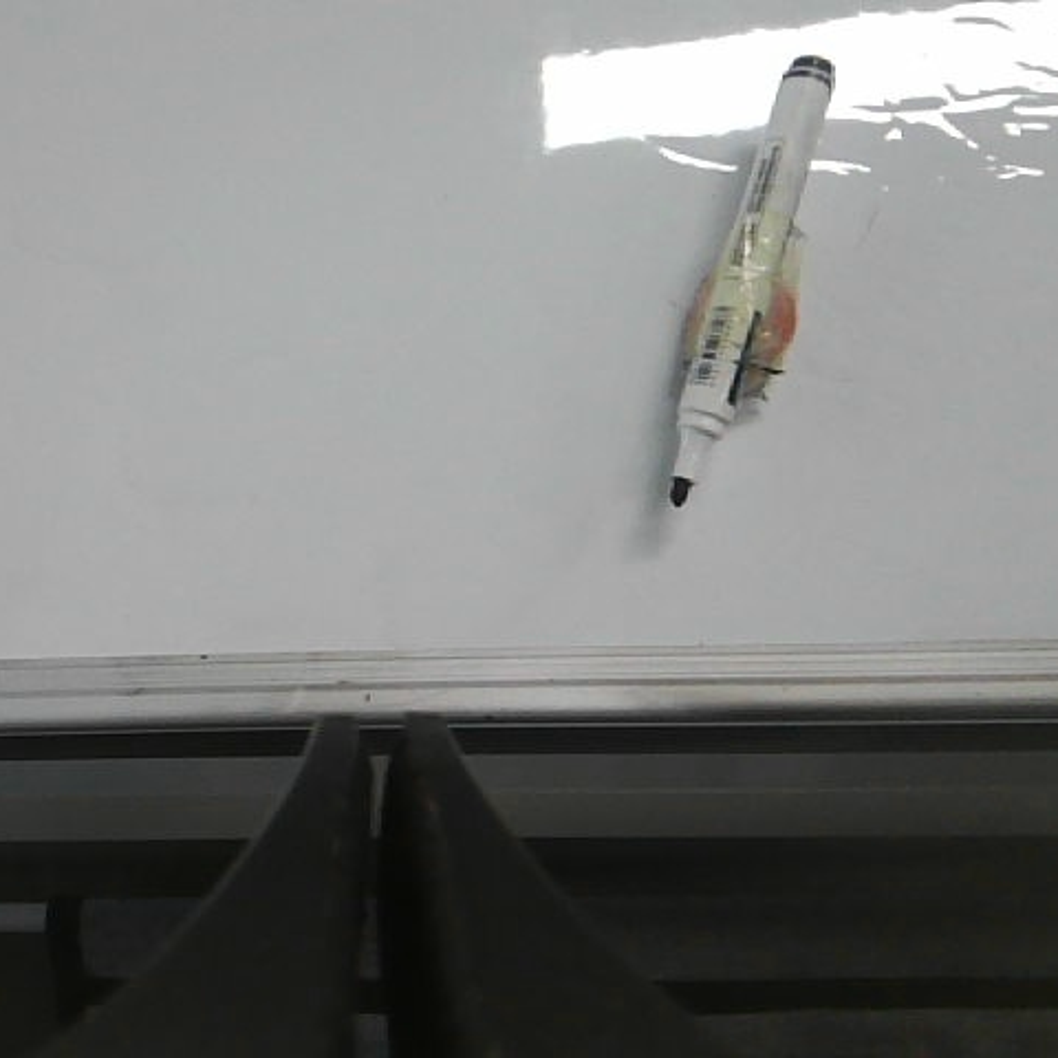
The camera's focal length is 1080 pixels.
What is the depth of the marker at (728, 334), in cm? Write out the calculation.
True size: about 13.7 cm
Edges: (675, 505), (815, 57)
Size in pixels = sqrt((815 - 675)^2 + (505 - 57)^2) = 469 px
Distance = focal length * true size / size in pixels = 1080 * 13.7 / 469 = 31.5 cm
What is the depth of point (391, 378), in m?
0.33
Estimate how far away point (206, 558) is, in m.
0.32
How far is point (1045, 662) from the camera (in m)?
0.30
